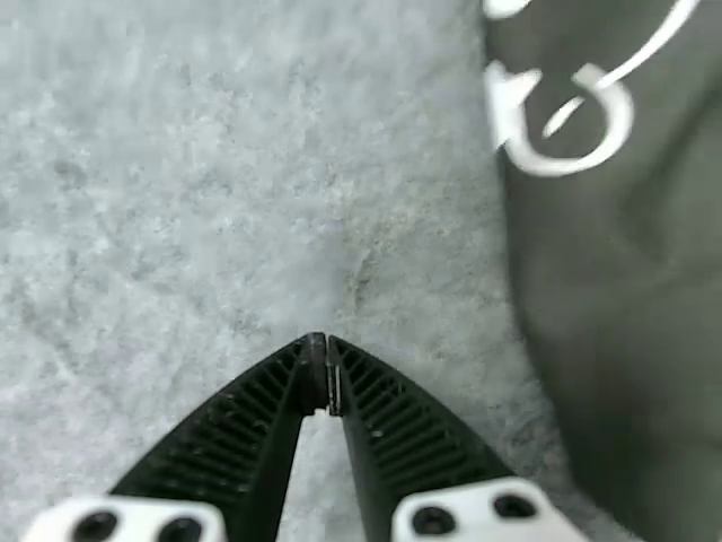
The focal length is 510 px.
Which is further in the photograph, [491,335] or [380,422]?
[491,335]

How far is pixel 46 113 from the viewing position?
134 mm

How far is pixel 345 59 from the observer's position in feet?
0.447

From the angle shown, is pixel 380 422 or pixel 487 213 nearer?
pixel 380 422

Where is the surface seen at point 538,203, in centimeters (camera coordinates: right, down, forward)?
(4.9, -1.6, 13.3)

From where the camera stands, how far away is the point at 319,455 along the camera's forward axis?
0.141m

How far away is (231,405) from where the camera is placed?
0.327ft

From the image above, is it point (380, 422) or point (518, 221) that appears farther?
point (518, 221)

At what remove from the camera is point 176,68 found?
135mm

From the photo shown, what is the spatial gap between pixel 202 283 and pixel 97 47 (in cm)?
6.7

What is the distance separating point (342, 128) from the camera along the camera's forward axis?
0.450 feet

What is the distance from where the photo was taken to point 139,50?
134 mm

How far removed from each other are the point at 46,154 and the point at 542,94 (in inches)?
5.05

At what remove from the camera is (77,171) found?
0.443 feet

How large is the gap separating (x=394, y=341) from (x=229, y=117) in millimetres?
74

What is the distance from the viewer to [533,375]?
143 millimetres

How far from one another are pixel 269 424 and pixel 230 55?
0.309 feet

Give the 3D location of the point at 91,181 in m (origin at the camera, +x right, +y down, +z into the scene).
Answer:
(-0.067, -0.022, 0.135)

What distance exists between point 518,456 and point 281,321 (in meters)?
0.076

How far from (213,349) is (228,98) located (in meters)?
0.067

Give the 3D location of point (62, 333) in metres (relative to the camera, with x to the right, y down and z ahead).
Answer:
(-0.076, 0.018, 0.137)
